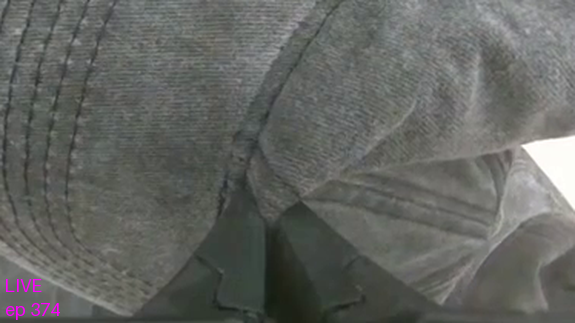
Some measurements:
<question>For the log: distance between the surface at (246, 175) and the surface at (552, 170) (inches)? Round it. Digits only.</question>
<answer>17</answer>
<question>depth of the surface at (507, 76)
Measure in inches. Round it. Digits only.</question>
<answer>4</answer>
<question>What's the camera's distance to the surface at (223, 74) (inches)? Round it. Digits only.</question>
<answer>4</answer>
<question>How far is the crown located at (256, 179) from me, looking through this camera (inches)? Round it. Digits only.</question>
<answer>4</answer>
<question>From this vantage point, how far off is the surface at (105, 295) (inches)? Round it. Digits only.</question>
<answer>4</answer>
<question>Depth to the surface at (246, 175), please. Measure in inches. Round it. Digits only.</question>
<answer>4</answer>
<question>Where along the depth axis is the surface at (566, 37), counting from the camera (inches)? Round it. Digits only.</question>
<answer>4</answer>
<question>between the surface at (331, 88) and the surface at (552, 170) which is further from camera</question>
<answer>surface at (552, 170)</answer>
